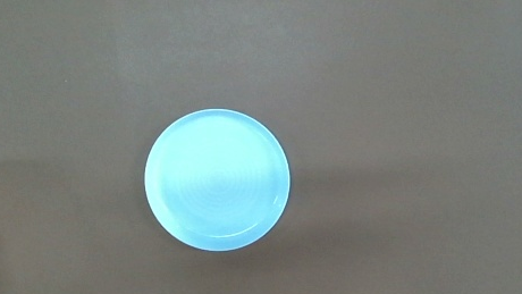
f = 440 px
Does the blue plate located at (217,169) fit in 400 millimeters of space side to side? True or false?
True.
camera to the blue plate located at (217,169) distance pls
~57.5 centimeters.
